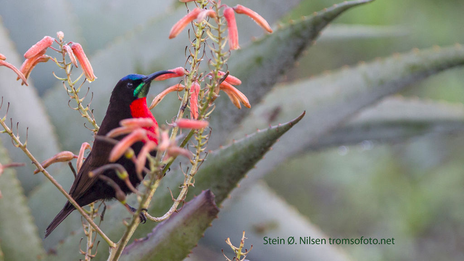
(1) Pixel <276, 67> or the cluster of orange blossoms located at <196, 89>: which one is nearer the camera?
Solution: the cluster of orange blossoms located at <196, 89>
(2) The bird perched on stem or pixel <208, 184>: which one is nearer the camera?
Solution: the bird perched on stem
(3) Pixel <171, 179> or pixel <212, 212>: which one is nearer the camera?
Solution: pixel <212, 212>
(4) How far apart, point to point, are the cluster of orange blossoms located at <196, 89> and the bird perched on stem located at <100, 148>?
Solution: 8.4 cm
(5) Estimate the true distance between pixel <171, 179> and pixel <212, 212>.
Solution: 17.3 cm
